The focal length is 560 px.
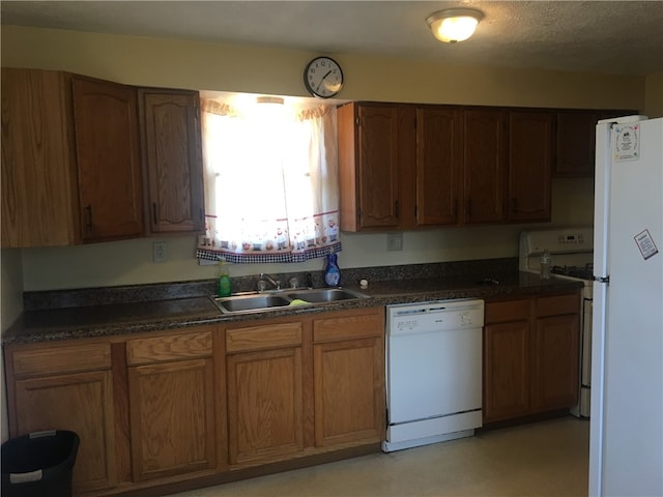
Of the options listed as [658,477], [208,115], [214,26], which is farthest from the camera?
[208,115]

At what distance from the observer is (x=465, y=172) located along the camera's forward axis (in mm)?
3520

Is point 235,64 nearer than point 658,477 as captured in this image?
No

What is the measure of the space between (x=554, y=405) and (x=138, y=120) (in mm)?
3002

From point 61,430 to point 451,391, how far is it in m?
2.05

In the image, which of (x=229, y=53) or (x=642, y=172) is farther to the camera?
(x=229, y=53)

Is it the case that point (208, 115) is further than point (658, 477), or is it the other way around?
point (208, 115)

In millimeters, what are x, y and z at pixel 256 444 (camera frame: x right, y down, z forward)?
(-389, 1016, 2873)

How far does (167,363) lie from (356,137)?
5.41ft

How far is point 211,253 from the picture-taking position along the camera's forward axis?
326 cm

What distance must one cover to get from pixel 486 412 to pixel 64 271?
8.35 feet

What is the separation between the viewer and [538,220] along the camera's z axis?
3.75 metres

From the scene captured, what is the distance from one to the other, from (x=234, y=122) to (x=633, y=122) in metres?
2.13

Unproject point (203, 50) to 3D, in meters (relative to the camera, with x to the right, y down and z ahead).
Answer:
(-0.68, -1.06, 2.96)

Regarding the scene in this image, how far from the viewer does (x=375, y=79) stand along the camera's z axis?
3.34 metres

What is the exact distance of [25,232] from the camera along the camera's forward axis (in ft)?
7.93

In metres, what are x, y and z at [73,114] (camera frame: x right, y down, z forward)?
(-1.15, -0.60, 2.48)

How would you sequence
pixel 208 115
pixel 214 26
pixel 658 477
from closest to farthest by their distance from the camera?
pixel 658 477 → pixel 214 26 → pixel 208 115

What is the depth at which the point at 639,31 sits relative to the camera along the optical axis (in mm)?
2895

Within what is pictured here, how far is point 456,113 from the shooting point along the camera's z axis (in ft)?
11.4

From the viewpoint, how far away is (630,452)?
1.91 meters

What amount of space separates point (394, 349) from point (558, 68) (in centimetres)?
225

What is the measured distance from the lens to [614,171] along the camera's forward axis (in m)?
1.93
